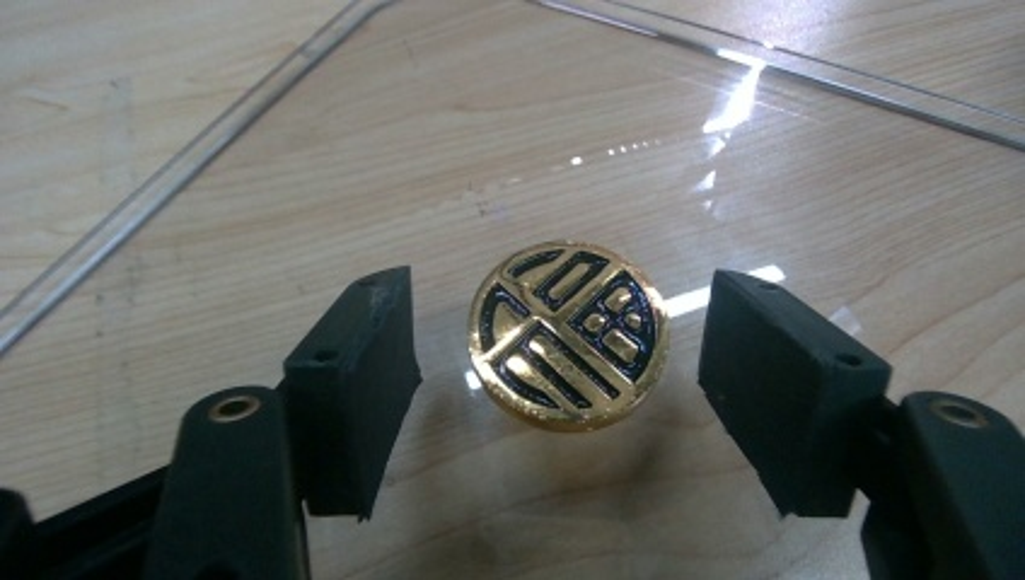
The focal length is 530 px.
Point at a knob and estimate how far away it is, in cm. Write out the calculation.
Location: (564, 334)
Endpoints: (470, 337), (666, 337)
Size in the image = 666 − 470 = 196 px
Actual size ≈ 3.2 cm
Distance from the camera = focal length × actual size / size in the image = 530 × 3.2 / 196 = 8.7 cm
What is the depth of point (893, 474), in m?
0.06
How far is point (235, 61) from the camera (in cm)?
17.6
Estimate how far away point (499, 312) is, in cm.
8.7
